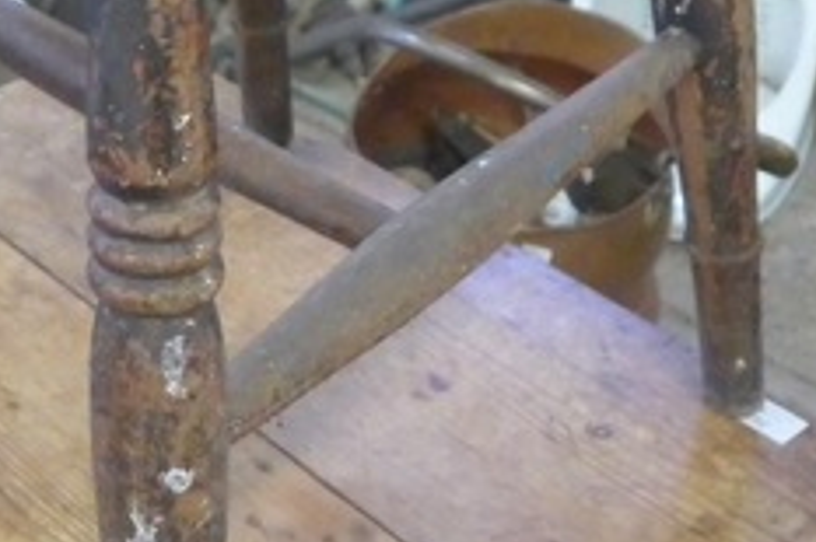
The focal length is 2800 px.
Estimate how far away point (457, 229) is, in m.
1.293
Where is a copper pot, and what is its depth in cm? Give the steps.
Position in the image: (499, 113)
Edges: (432, 33), (660, 253)
Span in the image = √((660 − 432)² + (253 − 33)²) = 317 px
True span ≈ 24.9 cm
Depth = focal length × true span ÷ span in the image = 2800 × 24.9 ÷ 317 = 219.9 cm
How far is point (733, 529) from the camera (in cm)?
146.8
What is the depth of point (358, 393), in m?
1.581
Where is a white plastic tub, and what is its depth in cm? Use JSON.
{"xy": [775, 33], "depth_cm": 250.7}
